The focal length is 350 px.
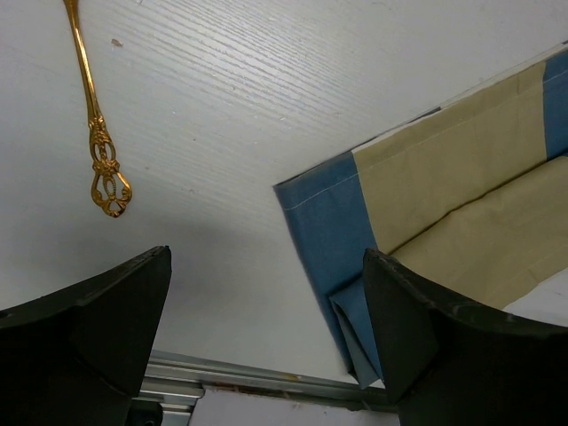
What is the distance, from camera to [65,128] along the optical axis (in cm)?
21.9

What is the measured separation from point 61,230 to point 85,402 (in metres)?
0.18

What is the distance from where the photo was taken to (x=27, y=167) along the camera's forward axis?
8.65 inches

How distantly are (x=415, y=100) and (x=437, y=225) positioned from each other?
4.46 inches

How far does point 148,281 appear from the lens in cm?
12.5

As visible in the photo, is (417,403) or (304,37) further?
(304,37)

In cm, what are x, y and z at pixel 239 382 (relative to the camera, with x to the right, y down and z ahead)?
(-3.4, 14.9, 31.1)

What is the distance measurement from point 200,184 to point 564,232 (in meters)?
0.38

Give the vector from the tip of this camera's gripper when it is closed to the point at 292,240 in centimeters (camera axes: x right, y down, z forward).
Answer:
(1.8, 0.3, 13.4)

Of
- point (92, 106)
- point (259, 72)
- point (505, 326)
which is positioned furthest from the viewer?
point (259, 72)

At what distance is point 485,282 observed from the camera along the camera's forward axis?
1.097ft

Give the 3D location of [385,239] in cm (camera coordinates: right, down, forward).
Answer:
(9.5, 2.0, 30.5)

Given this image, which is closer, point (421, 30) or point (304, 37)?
point (304, 37)

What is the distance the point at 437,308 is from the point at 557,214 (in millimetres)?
369

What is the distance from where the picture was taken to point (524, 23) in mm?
288

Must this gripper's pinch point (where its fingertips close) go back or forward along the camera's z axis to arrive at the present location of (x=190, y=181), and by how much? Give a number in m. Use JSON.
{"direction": "forward", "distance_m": 0.100}

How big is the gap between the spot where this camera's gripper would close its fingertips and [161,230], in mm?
131

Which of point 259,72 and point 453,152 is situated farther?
point 453,152

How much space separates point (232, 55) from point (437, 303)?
0.687ft

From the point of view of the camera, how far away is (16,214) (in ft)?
0.74

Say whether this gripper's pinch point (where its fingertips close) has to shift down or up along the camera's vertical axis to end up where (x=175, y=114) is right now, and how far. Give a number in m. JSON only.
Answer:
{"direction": "up", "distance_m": 0.086}

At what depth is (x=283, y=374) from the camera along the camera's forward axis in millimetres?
320

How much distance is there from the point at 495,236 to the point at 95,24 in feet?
1.22

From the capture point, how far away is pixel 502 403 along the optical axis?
0.198 ft

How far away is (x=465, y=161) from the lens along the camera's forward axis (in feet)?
1.01

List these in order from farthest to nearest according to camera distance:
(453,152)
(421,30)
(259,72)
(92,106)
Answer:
(453,152) → (421,30) → (259,72) → (92,106)

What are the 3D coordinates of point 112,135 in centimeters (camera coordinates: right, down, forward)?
(-10.9, -5.3, 22.8)
